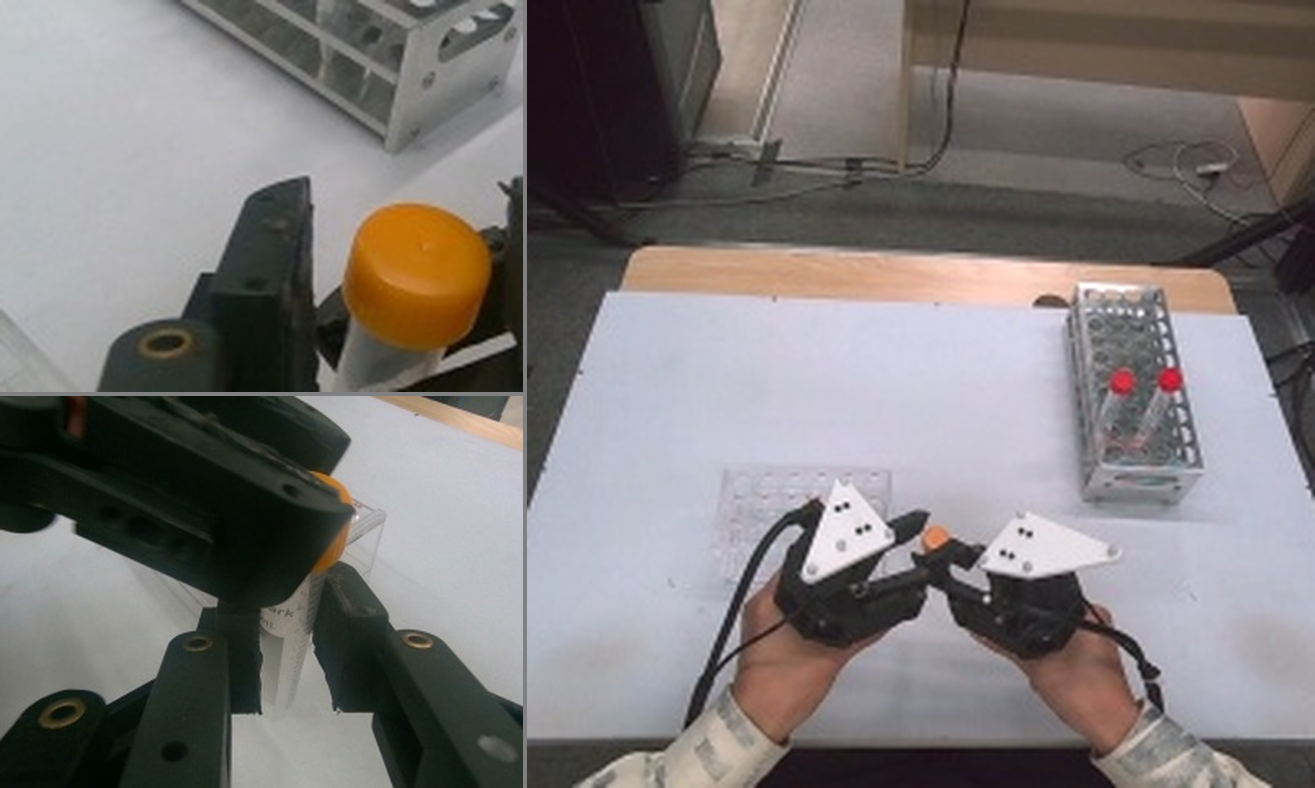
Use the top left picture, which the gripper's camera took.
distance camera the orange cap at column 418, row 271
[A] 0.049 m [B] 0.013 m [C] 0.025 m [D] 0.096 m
D
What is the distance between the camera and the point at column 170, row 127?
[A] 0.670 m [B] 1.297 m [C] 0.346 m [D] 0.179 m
C
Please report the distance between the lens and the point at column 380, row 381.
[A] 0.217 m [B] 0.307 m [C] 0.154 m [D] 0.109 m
D
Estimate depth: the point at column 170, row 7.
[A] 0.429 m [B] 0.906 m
A
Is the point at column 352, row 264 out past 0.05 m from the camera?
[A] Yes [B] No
A
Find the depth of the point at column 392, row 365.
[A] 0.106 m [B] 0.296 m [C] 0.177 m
A
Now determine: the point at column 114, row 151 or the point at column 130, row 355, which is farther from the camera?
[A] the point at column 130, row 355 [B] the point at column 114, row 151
B
